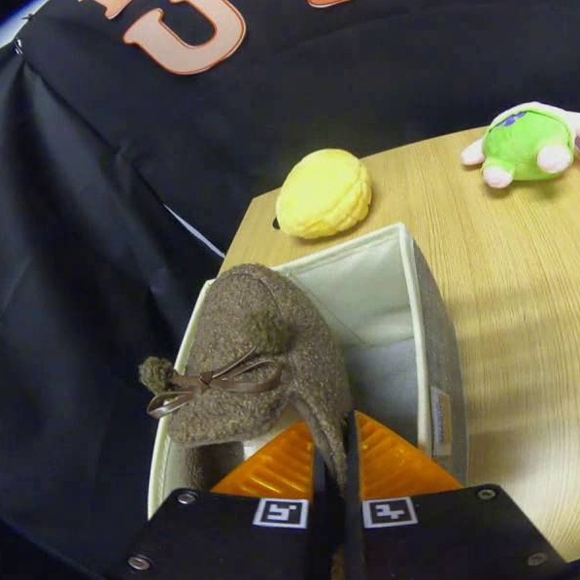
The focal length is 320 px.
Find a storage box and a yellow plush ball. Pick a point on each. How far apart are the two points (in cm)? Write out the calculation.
Storage box: pixel (364, 279), depth ≈ 23.8 cm
Yellow plush ball: pixel (325, 191), depth ≈ 43.5 cm
Offset in the image plane ≈ 15.0 cm
Depth offset = 43.5 - 23.8 = 19.7 cm
Distance = sqrt(offset in the image plane^2 + depth offset^2) = sqrt(15.0^2 + 19.7^2) = 24.8 cm
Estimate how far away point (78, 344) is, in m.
0.584
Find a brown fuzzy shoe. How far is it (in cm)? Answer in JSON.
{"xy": [265, 364], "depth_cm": 13.6}
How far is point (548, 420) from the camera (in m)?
0.210
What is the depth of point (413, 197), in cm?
47.5
